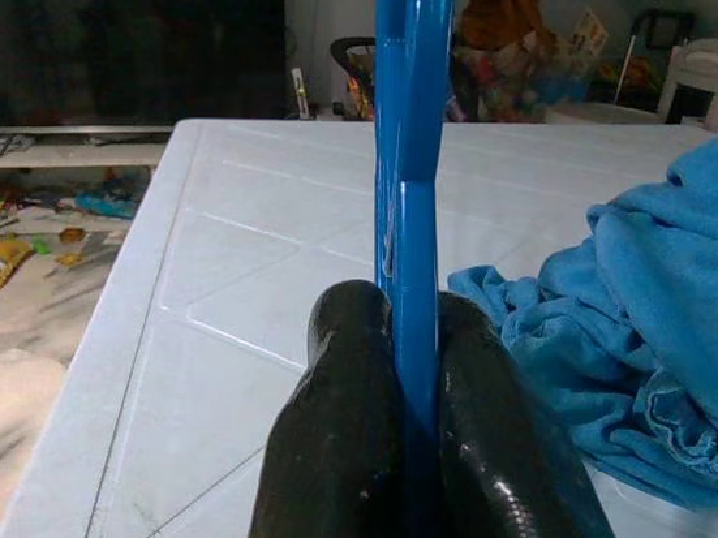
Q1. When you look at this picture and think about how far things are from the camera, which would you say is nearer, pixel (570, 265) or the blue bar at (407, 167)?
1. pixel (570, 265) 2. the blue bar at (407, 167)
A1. 2

